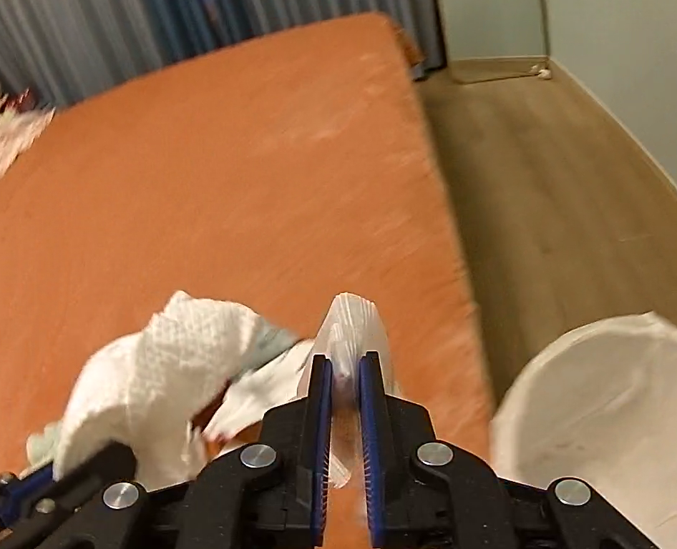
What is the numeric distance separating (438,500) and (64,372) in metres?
0.615

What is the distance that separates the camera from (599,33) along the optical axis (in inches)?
48.39

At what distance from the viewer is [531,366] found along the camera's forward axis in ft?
1.151

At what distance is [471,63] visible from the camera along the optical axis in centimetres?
185.6

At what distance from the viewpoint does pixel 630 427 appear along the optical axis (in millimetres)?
413

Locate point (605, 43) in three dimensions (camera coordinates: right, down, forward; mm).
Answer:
(949, -814, 1211)

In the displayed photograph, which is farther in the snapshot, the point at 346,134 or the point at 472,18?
the point at 472,18

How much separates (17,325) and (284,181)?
0.540 meters

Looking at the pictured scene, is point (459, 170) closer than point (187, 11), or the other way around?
point (459, 170)

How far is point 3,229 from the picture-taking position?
921 mm

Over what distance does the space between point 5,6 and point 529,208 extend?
101.96 inches

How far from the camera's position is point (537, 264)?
1.073 metres

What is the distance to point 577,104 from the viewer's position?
1538mm

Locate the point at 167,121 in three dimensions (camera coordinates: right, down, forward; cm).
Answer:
(-43.9, -38.8, 103.3)

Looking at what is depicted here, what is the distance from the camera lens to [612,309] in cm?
92.4

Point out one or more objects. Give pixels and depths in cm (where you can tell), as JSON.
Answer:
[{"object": "white-lined trash bin", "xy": [631, 424], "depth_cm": 41.1}, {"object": "clear plastic wrapper", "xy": [356, 324]}]

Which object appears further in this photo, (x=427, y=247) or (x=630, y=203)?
(x=630, y=203)

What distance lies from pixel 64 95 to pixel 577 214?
2.448 metres
